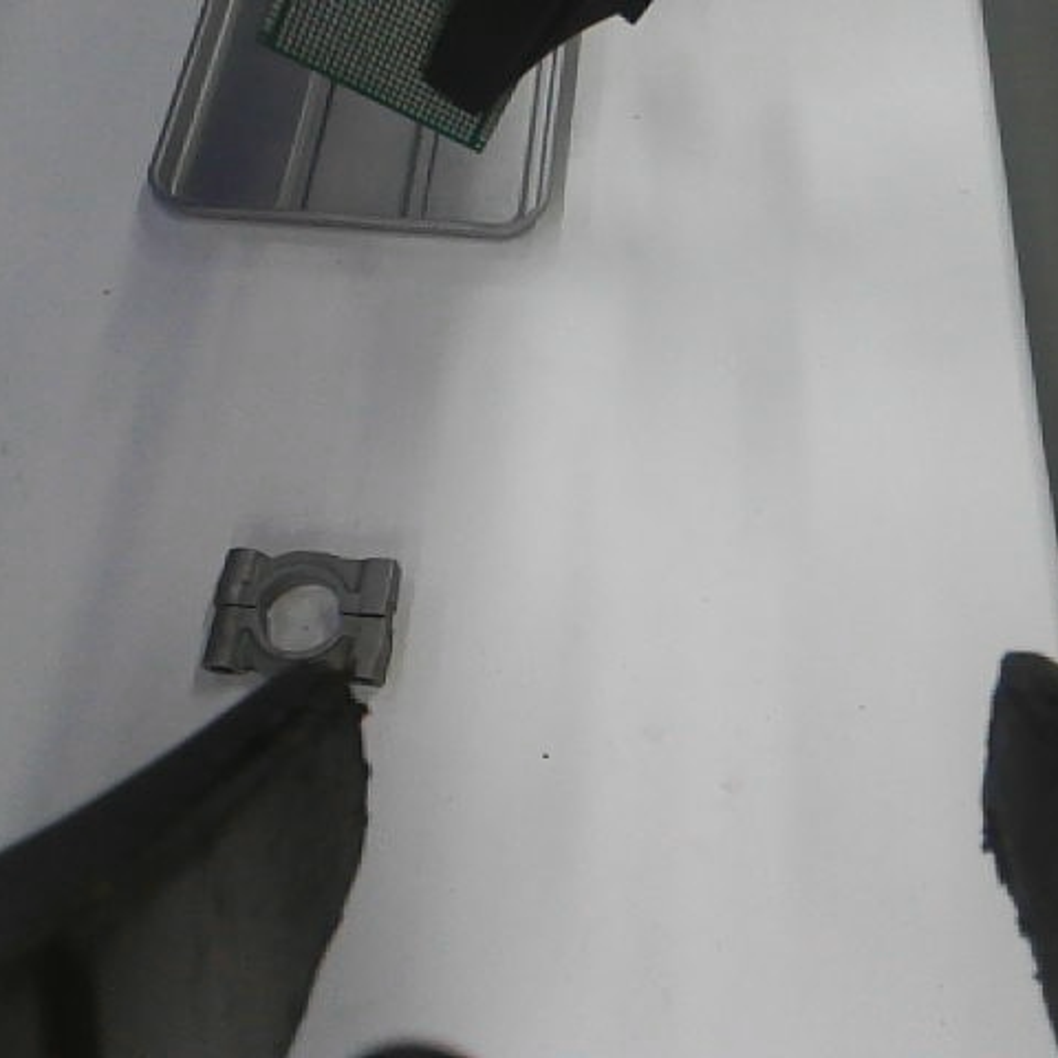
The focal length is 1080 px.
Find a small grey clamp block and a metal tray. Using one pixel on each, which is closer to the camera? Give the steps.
Small grey clamp block: at (364, 585), depth ≈ 33.3 cm
Metal tray: at (267, 142), depth ≈ 42.1 cm
Comparison: 33.3 < 42.1
Closer to the camera: small grey clamp block
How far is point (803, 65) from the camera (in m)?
0.46
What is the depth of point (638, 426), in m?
0.38
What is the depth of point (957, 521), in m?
0.37
